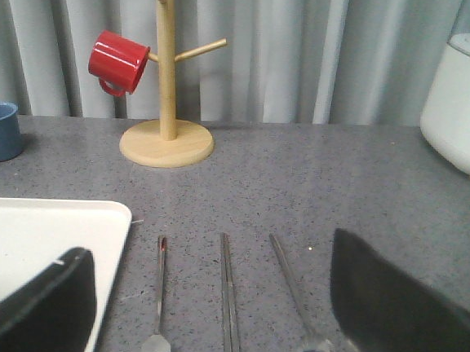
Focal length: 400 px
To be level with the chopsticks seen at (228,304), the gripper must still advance 8.1 in.
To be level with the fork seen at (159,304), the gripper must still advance 8.0 in.
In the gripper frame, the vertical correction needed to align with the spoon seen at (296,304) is 7.2 in down.
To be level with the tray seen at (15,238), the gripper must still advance 11.2 in.
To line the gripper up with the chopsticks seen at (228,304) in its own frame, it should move 0.6 in to the right and 7.2 in down.
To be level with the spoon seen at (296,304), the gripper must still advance 8.2 in.
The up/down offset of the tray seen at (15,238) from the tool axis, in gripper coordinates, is 6.3 in down.
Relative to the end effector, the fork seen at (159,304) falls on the left.
